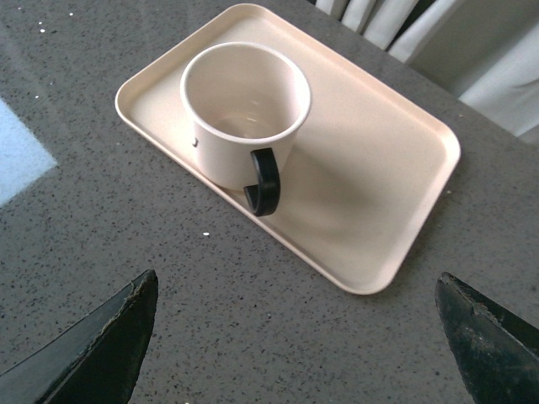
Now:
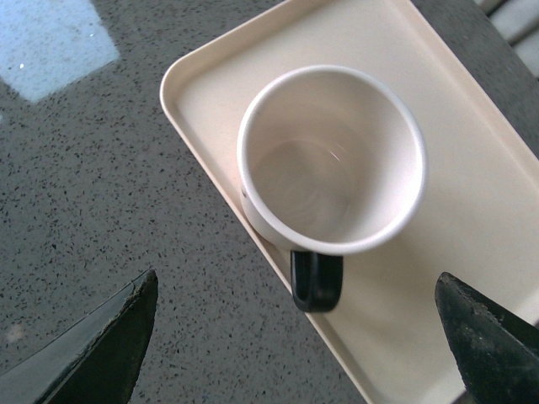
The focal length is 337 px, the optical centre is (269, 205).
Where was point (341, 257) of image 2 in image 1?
[273, 153]
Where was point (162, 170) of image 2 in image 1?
[129, 163]
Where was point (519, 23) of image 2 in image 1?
[358, 18]
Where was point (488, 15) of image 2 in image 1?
[339, 20]
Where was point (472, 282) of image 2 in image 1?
[388, 185]
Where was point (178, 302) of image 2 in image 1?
[167, 253]
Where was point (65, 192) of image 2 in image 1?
[53, 195]
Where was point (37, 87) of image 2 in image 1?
[13, 127]
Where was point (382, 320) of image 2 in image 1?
[330, 226]
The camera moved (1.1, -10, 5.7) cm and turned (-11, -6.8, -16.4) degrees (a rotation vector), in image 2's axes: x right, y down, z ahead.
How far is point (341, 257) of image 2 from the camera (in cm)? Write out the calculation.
Match in image 1: (273, 153)
Lens distortion: small
Without the rotation = (273, 153) rotated by (11, 6.8, 16.4) degrees = (339, 93)
Shift in y = 93 - 257 = -164 px
Pixels from centre = 93 - 205 = -112 px
Depth = (focal length * move down - pixels from centre * move ahead) / shift = (337 * (-10) - (-112) * 5.7) / (-164) = (-3370 - (-638.4)) / (-164) = -2731.6 / (-164) = 16.7 cm
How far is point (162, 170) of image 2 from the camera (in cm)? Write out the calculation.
Match in image 1: (129, 163)
Lens distortion: small
Without the rotation = (129, 163) rotated by (11, 6.8, 16.4) degrees = (194, 65)
Shift in y = 65 - 170 = -105 px
Pixels from centre = 65 - 205 = -140 px
Depth = (focal length * move down - pixels from centre * move ahead) / shift = (337 * (-10) - (-140) * 5.7) / (-105) = (-3370 - (-798)) / (-105) = -2572 / (-105) = 24.5 cm
